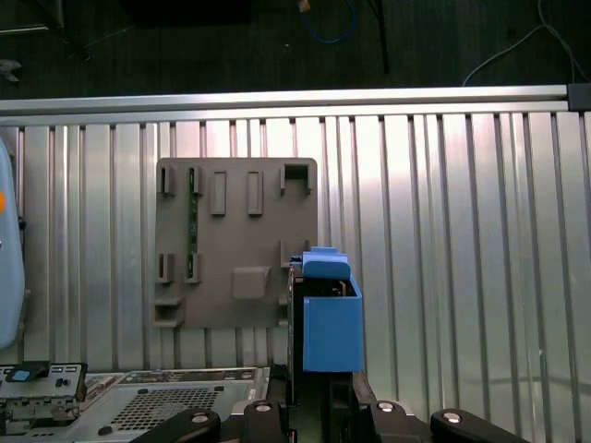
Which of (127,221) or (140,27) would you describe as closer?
(127,221)

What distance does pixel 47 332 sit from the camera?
46.1cm

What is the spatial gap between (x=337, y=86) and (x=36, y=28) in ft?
3.23

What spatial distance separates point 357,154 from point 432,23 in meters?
1.16

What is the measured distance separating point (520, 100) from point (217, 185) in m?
0.43

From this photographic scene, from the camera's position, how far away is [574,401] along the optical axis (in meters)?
0.48

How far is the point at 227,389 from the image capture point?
38.6cm

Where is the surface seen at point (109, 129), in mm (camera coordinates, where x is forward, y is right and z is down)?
(476, -245, -127)

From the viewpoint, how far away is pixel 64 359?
0.46 metres

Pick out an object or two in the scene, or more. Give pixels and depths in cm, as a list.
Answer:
- held disk (331,318): 12.1 cm
- fixture plate (235,240): 46.5 cm

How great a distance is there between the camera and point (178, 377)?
42.4cm

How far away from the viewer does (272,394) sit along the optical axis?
0.12 metres

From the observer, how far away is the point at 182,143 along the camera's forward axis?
47.7cm

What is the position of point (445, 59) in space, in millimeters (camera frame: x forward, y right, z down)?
(1331, 550, -612)

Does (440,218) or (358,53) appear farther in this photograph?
(358,53)

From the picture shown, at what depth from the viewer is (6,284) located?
42.4 cm

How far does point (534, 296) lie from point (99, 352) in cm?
57.2

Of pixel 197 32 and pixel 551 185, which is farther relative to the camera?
pixel 197 32
